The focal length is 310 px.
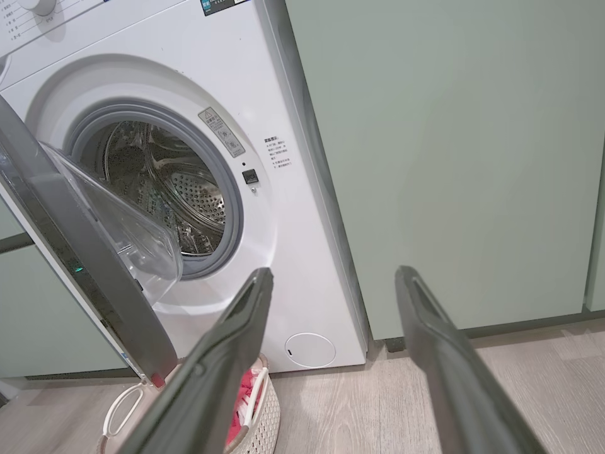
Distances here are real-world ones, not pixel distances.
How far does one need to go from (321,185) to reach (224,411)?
0.493 meters

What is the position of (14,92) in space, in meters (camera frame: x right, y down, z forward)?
(-0.489, -0.229, 0.565)

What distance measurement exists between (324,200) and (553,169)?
14.80 inches

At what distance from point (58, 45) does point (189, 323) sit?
554mm

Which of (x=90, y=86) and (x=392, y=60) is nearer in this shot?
(x=392, y=60)

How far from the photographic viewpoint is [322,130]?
50.0cm

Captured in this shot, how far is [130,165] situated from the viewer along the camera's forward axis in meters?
0.711

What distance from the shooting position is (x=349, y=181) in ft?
1.725

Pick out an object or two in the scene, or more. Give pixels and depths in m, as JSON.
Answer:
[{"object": "steel drum", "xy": [168, 190], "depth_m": 0.724}]

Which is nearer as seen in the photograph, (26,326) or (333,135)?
(333,135)

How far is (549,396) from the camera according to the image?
0.506 meters

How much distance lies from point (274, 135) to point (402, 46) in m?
0.223

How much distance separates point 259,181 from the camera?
1.838 feet

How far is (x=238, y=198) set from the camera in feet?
1.923

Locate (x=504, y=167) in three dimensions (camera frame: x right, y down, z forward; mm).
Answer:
(325, -97, 473)

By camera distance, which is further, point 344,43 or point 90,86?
point 90,86

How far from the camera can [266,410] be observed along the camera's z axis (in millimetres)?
567

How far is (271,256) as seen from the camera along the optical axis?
0.600 meters
